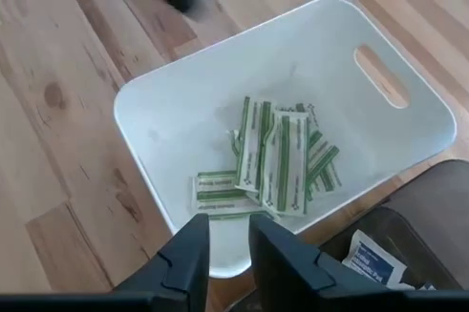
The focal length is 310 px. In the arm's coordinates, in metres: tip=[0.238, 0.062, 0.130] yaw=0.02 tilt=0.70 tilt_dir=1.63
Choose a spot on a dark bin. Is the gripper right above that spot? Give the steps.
Dark bin: pixel (456, 205)
Spot straight below the gripper: (221, 254)
Gap right in the image ≈ 0.150 m
Gap up in the image ≈ 0.026 m
Image right, in the arm's axes = (cos(yaw), sin(yaw)) = (cos(0.02), sin(0.02)) = (1.000, 0.020)
Image up, in the arm's axes = (-sin(yaw), cos(yaw)) = (-0.020, 1.000)
Move = gap right * image right + gap up * image up = 0.150 * (1.000, 0.020) + 0.026 * (-0.020, 1.000) = (0.149, 0.029) m
Goal = tip + move = (0.238, 0.062) + (0.149, 0.029) = (0.387, 0.091) m
Distance to move = sqrt(0.149^2 + 0.029^2) = 0.152 m
Lined up (within 0.02 m)? 0.152 >= 0.02, so no
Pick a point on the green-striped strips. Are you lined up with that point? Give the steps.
Green-striped strips: pixel (269, 157)
Spot straight below the gripper: (221, 254)
Gap right in the image ≈ 0.042 m
Gap up in the image ≈ 0.078 m
Image right, in the arm's axes = (cos(yaw), sin(yaw)) = (cos(0.02), sin(0.02)) = (1.000, 0.020)
Image up, in the arm's axes = (-sin(yaw), cos(yaw)) = (-0.020, 1.000)
Move = gap right * image right + gap up * image up = 0.042 * (1.000, 0.020) + 0.078 * (-0.020, 1.000) = (0.040, 0.079) m
Goal = tip + move = (0.238, 0.062) + (0.040, 0.079) = (0.278, 0.141) m
Distance to move = sqrt(0.040^2 + 0.079^2) = 0.089 m
Lined up (within 0.02 m)? 0.089 >= 0.02, so no
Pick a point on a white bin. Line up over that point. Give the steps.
White bin: pixel (180, 124)
Spot straight below the gripper: (221, 254)
Gap right in the image ≈ -0.036 m
Gap up in the image ≈ 0.110 m
Image right, in the arm's axes = (cos(yaw), sin(yaw)) = (cos(0.02), sin(0.02)) = (1.000, 0.020)
Image up, in the arm's axes = (-sin(yaw), cos(yaw)) = (-0.020, 1.000)
Move = gap right * image right + gap up * image up = -0.036 * (1.000, 0.020) + 0.110 * (-0.020, 1.000) = (-0.038, 0.109) m
Goal = tip + move = (0.238, 0.062) + (-0.038, 0.109) = (0.200, 0.171) m
Distance to move = sqrt((-0.038)^2 + 0.109^2) = 0.115 m
Lined up to begin with (within 0.02 m)? 0.115 >= 0.02, so no
